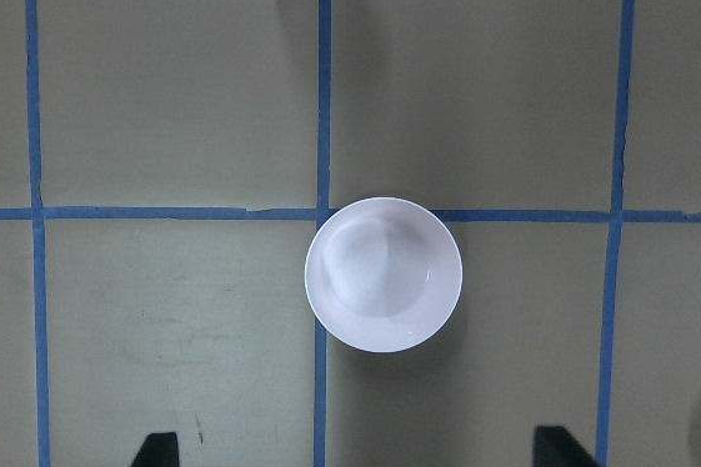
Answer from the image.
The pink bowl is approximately 0.121 metres in width.
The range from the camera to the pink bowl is 0.481 metres.
